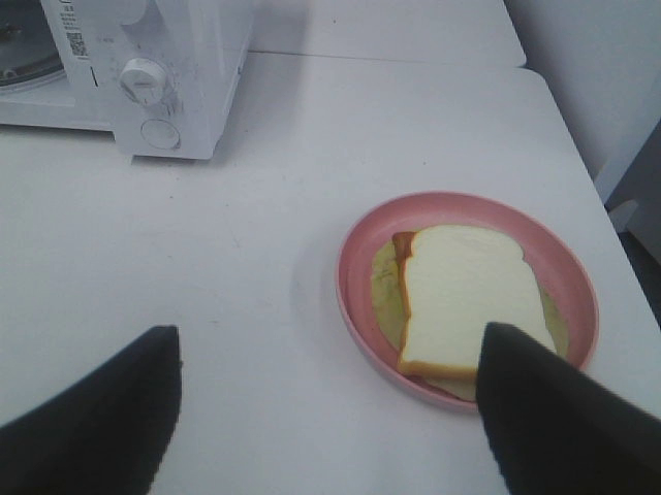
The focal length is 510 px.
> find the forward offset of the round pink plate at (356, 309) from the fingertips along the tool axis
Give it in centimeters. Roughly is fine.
25 cm.
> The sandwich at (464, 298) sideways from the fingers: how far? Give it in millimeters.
100 mm right.
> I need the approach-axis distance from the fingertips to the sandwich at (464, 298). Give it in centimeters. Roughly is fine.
22 cm.
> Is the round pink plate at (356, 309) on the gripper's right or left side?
Right.
